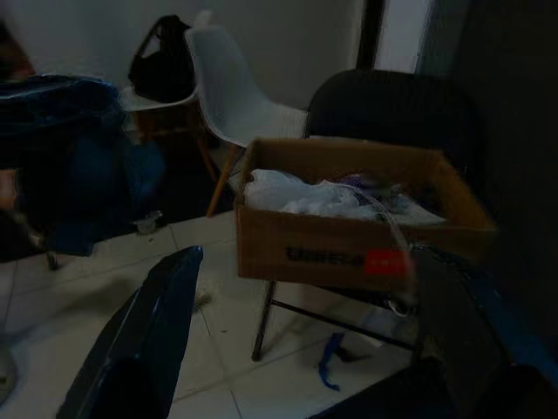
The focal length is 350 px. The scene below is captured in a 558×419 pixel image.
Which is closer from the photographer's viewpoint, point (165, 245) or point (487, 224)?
point (487, 224)

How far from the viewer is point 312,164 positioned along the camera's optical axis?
2.735 ft

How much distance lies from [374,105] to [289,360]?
2.279 feet

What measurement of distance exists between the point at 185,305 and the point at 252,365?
37.08 inches

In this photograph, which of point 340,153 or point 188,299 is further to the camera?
point 340,153

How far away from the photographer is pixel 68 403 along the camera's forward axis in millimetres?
61

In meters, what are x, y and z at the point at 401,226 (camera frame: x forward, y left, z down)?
(0.567, -0.196, 0.038)

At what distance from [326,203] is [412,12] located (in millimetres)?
514

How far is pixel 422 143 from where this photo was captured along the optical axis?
0.830 metres

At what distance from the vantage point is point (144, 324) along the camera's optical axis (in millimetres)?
73

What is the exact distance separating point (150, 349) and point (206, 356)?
3.223 ft

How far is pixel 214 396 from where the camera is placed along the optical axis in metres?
0.870

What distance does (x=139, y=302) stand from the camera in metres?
0.078

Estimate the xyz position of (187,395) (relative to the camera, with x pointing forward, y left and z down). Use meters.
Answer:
(0.872, 0.226, 0.475)

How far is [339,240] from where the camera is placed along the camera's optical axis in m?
0.585

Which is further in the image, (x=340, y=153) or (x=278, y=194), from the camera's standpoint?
(x=340, y=153)

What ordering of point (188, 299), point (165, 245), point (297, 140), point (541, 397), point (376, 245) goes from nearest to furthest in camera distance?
1. point (541, 397)
2. point (188, 299)
3. point (376, 245)
4. point (297, 140)
5. point (165, 245)

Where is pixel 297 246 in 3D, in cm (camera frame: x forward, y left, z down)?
(60.2, -3.2, 7.4)

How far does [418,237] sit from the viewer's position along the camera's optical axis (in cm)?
57.3

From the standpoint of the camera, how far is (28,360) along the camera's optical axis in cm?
93.3

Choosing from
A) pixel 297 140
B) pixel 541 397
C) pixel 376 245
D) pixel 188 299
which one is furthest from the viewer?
pixel 297 140

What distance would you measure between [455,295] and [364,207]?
60.8cm

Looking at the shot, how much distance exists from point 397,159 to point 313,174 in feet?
0.636
